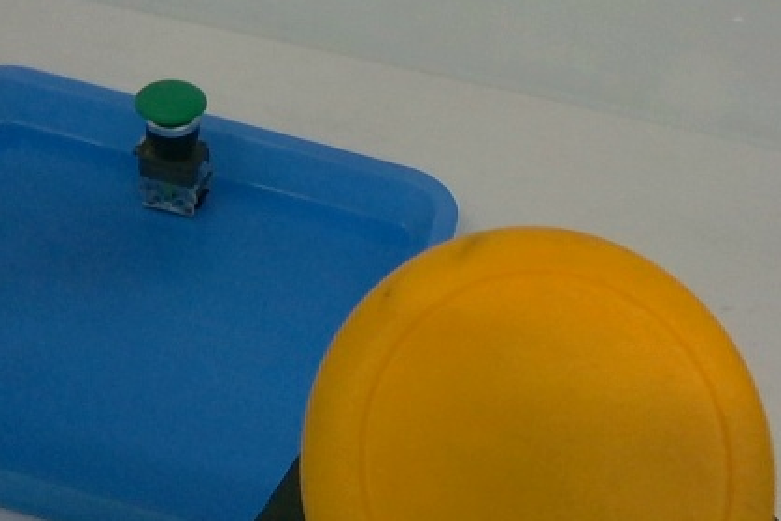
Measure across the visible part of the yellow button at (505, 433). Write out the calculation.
Actual span ≈ 4.1 cm
Opposite edges: (303, 433), (770, 433)
Span in pixels = 770 - 303 = 467 px
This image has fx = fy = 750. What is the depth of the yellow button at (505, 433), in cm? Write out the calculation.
Distance from the camera = focal length × actual span / span in pixels = 750 × 4.1 / 467 = 6.6 cm
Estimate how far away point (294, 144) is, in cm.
46.6
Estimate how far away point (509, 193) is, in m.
0.519
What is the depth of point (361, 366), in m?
0.065
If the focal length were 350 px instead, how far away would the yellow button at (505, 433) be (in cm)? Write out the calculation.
Distance from the camera = focal length × actual span / span in pixels = 350 × 4.1 / 467 = 3.1 cm
